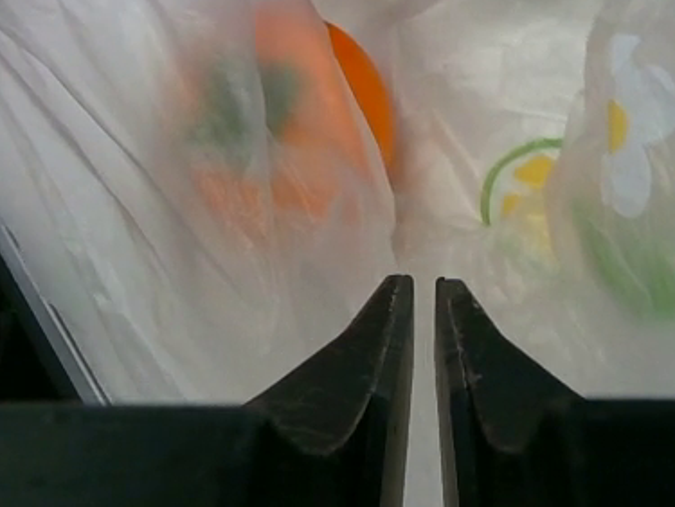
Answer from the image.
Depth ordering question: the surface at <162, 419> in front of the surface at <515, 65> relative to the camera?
yep
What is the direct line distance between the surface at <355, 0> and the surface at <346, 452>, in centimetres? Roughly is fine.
26
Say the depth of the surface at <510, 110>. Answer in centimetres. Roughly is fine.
25
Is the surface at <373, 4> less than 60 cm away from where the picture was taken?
yep
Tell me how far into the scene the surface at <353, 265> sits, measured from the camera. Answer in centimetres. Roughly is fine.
24
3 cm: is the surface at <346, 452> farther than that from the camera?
yep
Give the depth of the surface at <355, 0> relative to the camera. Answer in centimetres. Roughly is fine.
29
